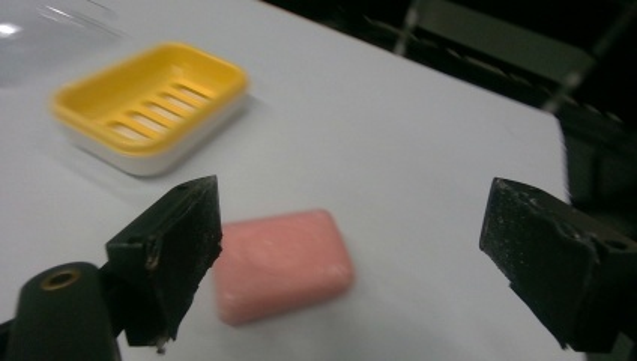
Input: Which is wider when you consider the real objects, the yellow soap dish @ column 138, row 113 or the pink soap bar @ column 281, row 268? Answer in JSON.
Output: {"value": "yellow soap dish"}
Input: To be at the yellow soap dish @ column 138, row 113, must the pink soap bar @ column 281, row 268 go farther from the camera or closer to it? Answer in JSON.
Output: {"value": "farther"}
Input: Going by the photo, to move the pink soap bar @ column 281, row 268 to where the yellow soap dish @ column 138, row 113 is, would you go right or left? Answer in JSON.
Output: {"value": "left"}
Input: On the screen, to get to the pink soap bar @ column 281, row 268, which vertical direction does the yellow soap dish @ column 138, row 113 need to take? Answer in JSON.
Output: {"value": "down"}
